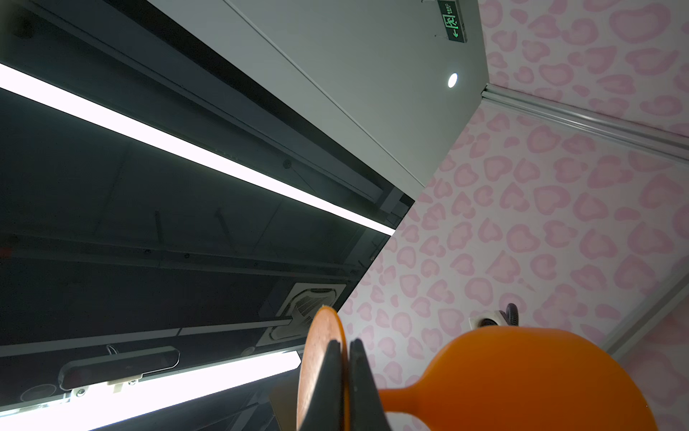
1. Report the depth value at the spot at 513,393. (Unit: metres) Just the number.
0.106
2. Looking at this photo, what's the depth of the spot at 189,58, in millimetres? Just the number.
1534
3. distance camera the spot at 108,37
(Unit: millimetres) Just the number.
1303
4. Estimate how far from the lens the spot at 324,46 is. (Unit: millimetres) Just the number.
1483
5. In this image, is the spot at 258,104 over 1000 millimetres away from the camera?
Yes
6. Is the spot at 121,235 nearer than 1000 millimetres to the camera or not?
No
